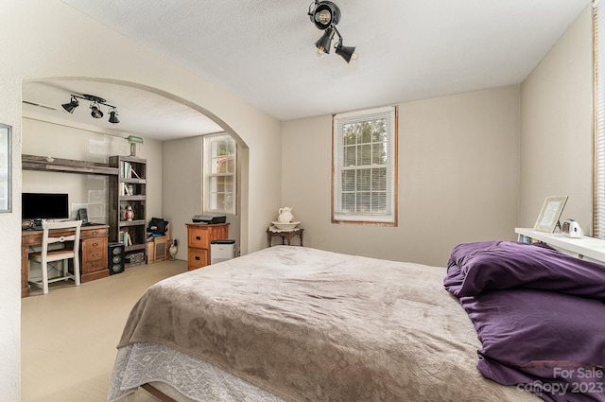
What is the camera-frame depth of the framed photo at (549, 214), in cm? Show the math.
Opposite edges: (557, 195), (543, 232)
Actual size across the line of sight ≈ 29.5 cm
Size in the image = √((557 − 543)² + (232 − 195)²) = 40 px
Focal length ≈ 250 px
Distance = focal length × actual size ÷ size in the image = 250 × 29.5 ÷ 40 = 184.4 cm
